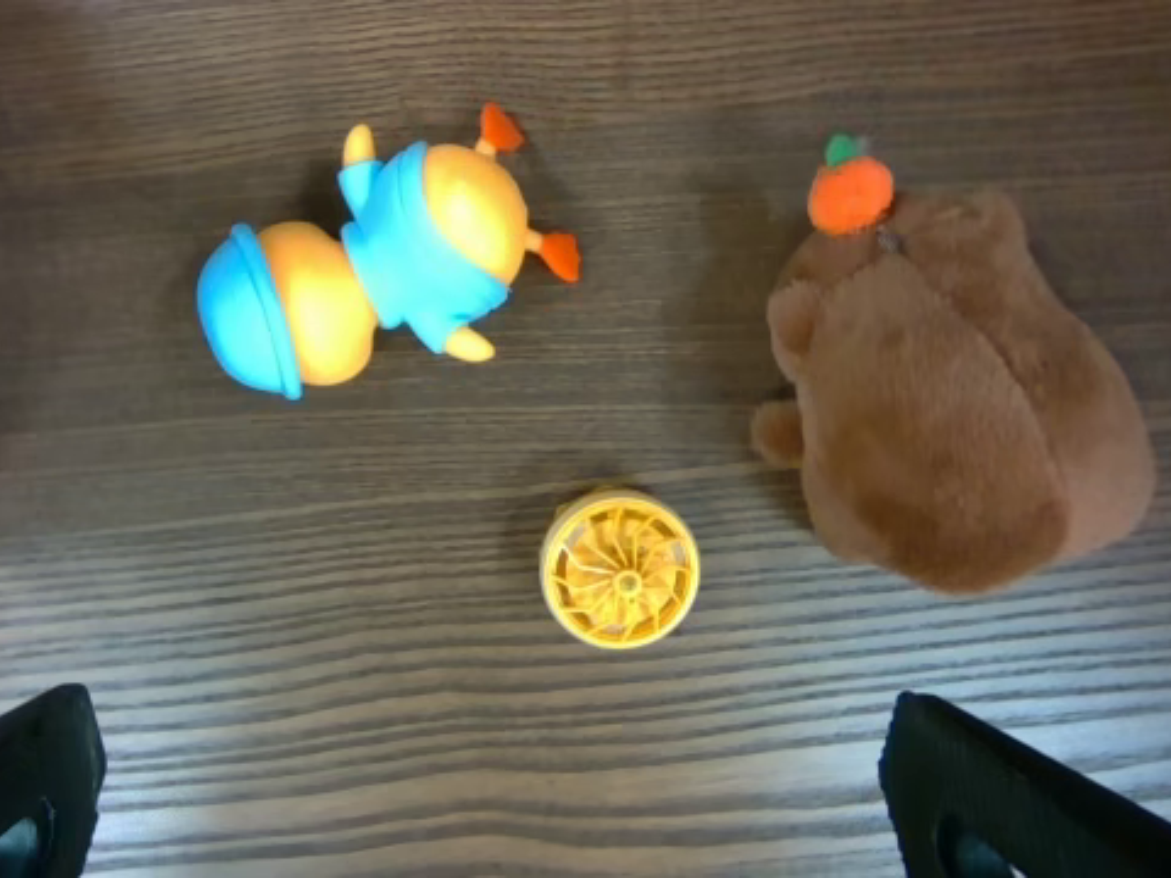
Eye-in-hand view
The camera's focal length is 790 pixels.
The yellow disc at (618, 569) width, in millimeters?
51
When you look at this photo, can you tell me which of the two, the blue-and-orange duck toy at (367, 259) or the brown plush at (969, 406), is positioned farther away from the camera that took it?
blue-and-orange duck toy
